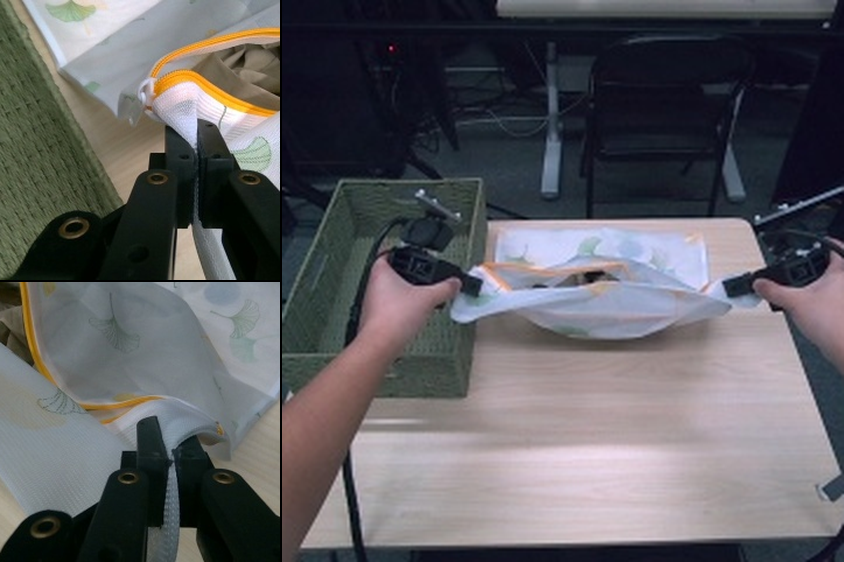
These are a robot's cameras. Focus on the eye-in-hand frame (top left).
Estimate depth: the spot at pixel (23, 59). -> Around 29.0 cm
How much distance separates the camera from the spot at pixel (37, 195)? -> Around 25.9 cm
the depth at the spot at pixel (67, 134)? -> Around 27.6 cm
How far does the camera sit from the spot at pixel (23, 149)? -> Around 26.8 cm
Using depth, how far is the spot at pixel (110, 37) from the spot at pixel (37, 195)? -> Around 19.6 cm
